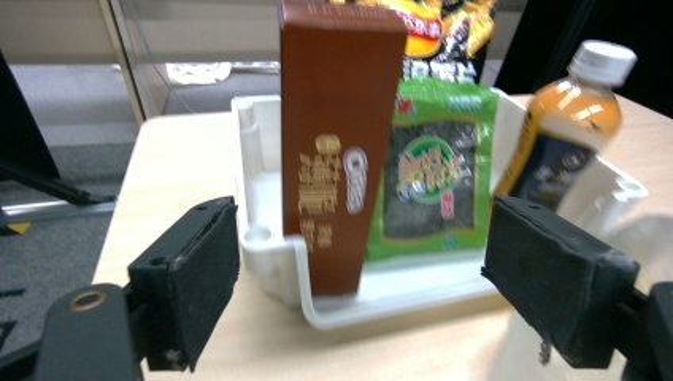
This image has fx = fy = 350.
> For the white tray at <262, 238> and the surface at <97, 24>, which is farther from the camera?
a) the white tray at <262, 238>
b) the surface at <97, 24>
b
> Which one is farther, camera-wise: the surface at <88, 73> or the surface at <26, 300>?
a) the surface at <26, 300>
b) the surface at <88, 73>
b
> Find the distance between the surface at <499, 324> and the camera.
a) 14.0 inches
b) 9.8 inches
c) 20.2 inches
b
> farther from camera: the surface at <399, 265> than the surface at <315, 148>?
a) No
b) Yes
b
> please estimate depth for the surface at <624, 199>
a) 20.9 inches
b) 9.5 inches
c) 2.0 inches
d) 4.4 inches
b
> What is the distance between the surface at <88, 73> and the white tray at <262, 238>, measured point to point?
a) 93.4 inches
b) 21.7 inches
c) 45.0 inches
a
